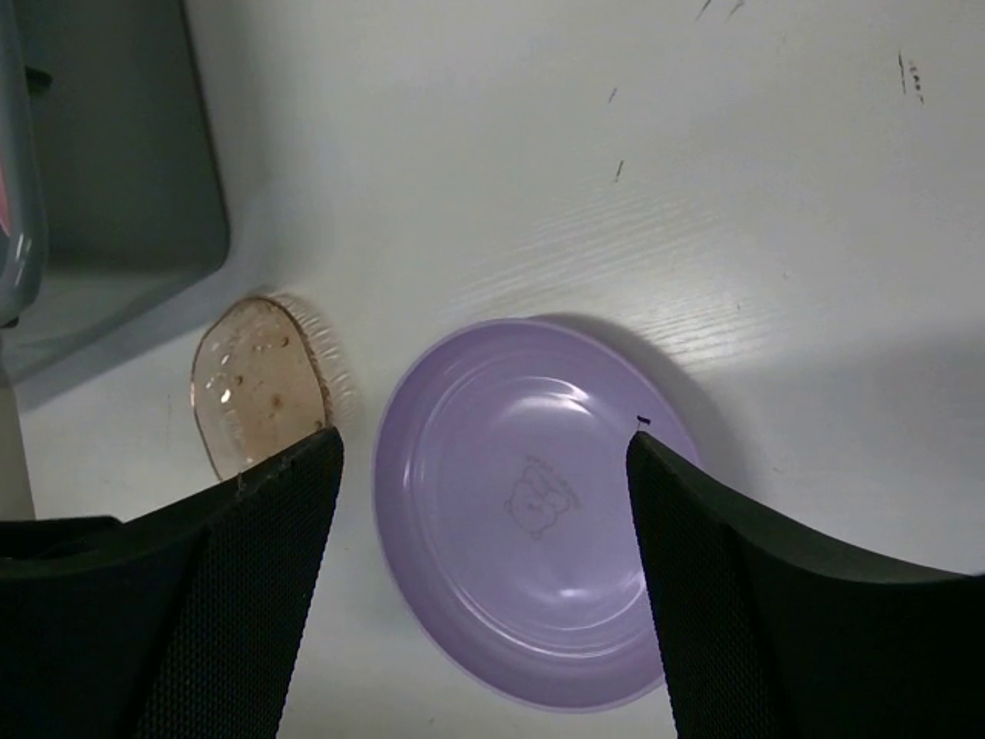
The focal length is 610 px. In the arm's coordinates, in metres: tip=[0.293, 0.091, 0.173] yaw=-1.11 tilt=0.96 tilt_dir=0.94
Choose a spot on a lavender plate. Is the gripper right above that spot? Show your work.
Lavender plate: pixel (500, 496)
Spot straight below the gripper: (684, 390)
Gap right in the picture ≈ -0.100 m
Gap up in the picture ≈ -0.065 m
Picture right, in the arm's axes = (cos(yaw), sin(yaw)) = (cos(-1.11), sin(-1.11)) = (0.445, -0.896)
Picture up, in the arm's axes = (-sin(yaw), cos(yaw)) = (0.896, 0.445)
Move = gap right × picture right + gap up × picture up = -0.100 × (0.445, -0.896) + (-0.065) × (0.896, 0.445) = (-0.103, 0.061) m
Goal = tip + move = (0.293, 0.091) + (-0.103, 0.061) = (0.190, 0.152) m
Length of the move = √((-0.103)² + 0.061²) = 0.120 m
Lined up (within 0.02 m)? 0.120 ≥ 0.02, so no
